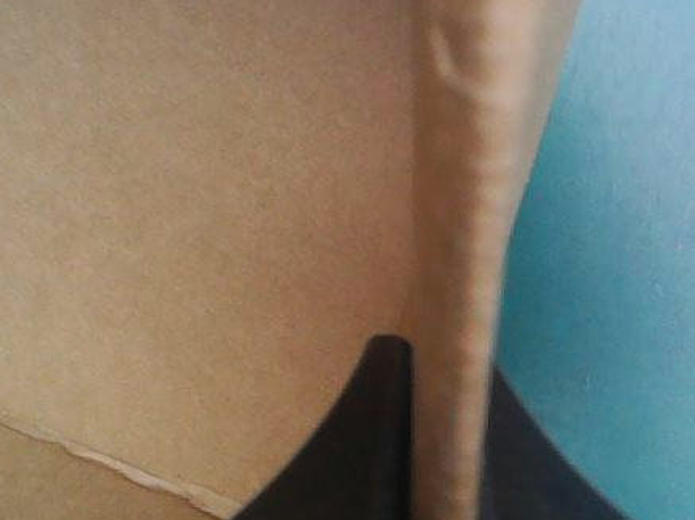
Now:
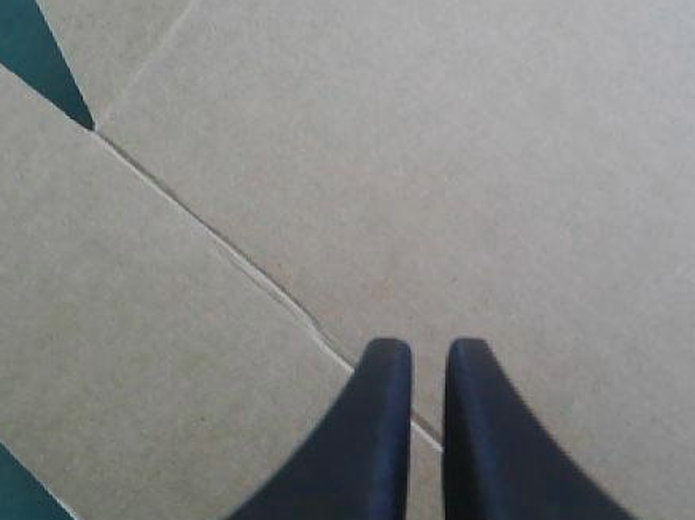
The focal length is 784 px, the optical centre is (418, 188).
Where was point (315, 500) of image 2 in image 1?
on the gripper
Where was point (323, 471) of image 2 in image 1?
on the gripper
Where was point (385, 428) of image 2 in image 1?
on the gripper
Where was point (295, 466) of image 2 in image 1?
on the gripper
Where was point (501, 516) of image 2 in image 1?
on the gripper
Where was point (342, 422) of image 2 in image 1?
on the gripper
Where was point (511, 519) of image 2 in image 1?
on the gripper
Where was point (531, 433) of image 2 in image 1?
on the gripper
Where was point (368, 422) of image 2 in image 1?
on the gripper
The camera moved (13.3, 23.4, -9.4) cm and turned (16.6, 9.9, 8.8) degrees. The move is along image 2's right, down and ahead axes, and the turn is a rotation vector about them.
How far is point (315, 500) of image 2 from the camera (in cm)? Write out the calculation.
Same point in image 1: it moves with the camera, so can't triangulate
Depth ≈ 7.6 cm
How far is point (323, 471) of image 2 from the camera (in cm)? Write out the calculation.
Same point in image 1: it moves with the camera, so can't triangulate
Depth ≈ 8.1 cm
